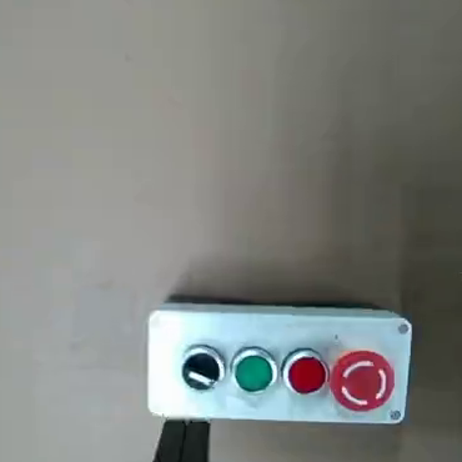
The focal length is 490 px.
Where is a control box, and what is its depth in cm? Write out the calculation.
Pixel: (225, 361)
Opposite edges: (147, 359), (408, 367)
Size in the image = sqrt((408 - 147)^2 + (367 - 359)^2) = 261 px
Physical size ≈ 17.0 cm
Depth = focal length * physical size / size in the image = 490 * 17.0 / 261 = 31.9 cm
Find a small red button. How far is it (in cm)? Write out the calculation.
Pixel: (363, 377)
Opposite edges: (331, 381), (393, 381)
Size in the image = 393 - 331 = 62 px
Physical size ≈ 3.8 cm
Depth = focal length * physical size / size in the image = 490 * 3.8 / 62 = 30.0 cm
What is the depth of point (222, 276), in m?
0.376
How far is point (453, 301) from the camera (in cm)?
37.1
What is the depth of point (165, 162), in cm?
36.7
